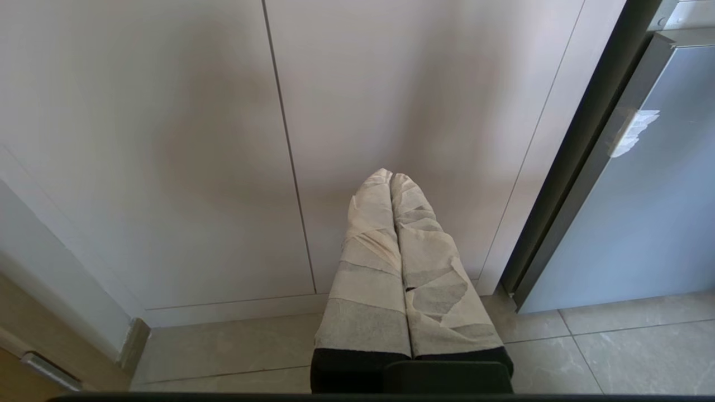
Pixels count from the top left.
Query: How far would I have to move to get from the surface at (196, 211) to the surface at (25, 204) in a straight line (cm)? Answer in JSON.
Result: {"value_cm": 28.7}
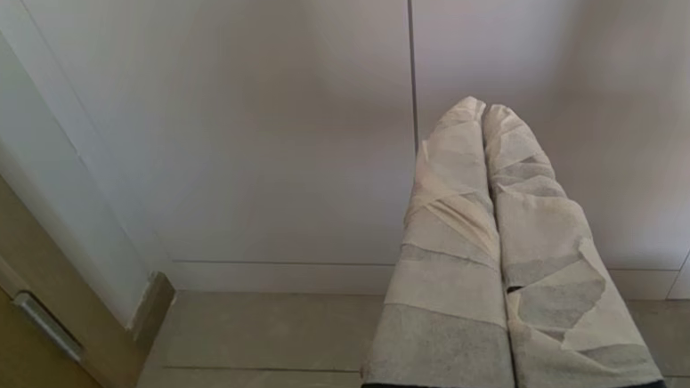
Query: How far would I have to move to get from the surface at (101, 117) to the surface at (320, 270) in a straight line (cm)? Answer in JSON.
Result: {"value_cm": 44.8}
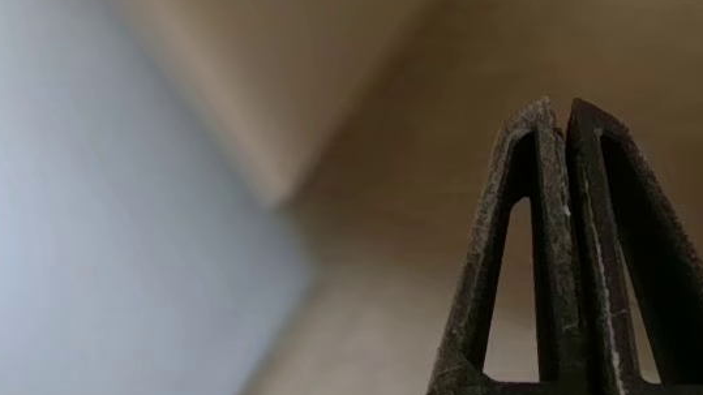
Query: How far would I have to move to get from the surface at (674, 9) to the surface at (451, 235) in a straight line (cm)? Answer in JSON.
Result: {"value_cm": 59.5}
